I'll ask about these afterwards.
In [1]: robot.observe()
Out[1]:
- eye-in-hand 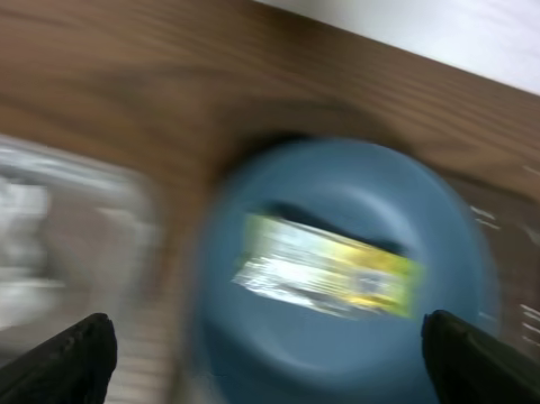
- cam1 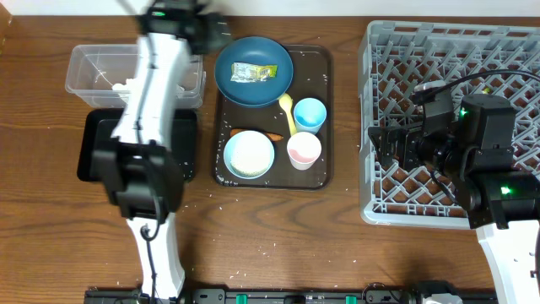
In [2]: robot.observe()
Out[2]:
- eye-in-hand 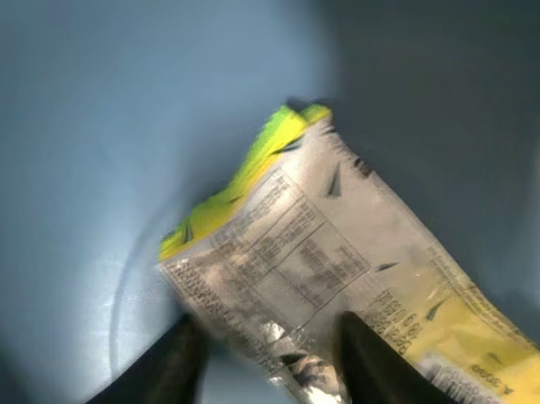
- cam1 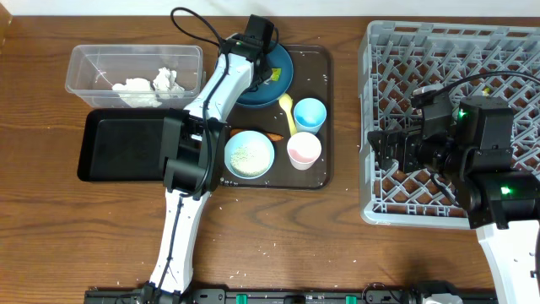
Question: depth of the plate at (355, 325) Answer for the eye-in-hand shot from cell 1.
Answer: 27.7 cm

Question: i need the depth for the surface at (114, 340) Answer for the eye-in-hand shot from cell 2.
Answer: 9.3 cm

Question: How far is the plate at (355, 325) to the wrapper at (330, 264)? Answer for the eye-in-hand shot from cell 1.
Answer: 6.0 cm

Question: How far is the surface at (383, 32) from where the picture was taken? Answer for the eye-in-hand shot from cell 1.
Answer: 29.5 cm

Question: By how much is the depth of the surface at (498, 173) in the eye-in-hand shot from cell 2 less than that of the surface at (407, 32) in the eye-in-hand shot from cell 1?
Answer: 19.1 cm

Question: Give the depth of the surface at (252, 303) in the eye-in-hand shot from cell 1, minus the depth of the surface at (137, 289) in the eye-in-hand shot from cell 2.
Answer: 17.2 cm

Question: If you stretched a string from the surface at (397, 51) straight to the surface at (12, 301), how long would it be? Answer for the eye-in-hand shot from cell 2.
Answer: 11.1 cm

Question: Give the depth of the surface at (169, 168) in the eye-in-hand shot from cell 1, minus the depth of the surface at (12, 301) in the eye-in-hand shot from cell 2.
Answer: 18.1 cm

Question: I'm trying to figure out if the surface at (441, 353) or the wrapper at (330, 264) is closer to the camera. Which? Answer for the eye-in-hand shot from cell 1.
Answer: the surface at (441, 353)

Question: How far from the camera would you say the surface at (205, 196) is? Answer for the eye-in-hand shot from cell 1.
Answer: 26.7 cm

